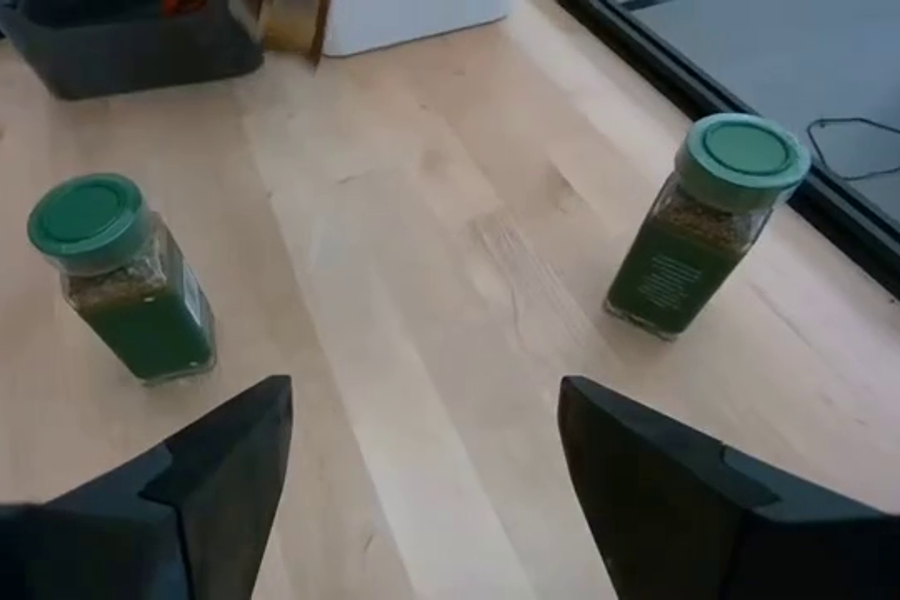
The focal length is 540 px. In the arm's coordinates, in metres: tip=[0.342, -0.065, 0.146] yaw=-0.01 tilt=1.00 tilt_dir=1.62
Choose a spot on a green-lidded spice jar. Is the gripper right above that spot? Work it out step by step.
Green-lidded spice jar: pixel (744, 164)
Spot straight below the gripper: (435, 557)
Offset right in the picture ≈ 0.127 m
Offset up in the picture ≈ 0.114 m
Picture right, in the arm's axes = (cos(yaw), sin(yaw)) = (cos(-0.01), sin(-0.01)) = (1.000, -0.010)
Picture up, in the arm's axes = (-sin(yaw), cos(yaw)) = (0.010, 1.000)
Move = offset right × picture right + offset up × picture up = 0.127 × (1.000, -0.010) + 0.114 × (0.010, 1.000) = (0.128, 0.113) m
Target = tip + move = (0.342, -0.065) + (0.128, 0.113) = (0.470, 0.048) m
Distance to move = √(0.128² + 0.113²) = 0.171 m
Lined up (within 0.02 m)? 0.171 ≥ 0.02, so no
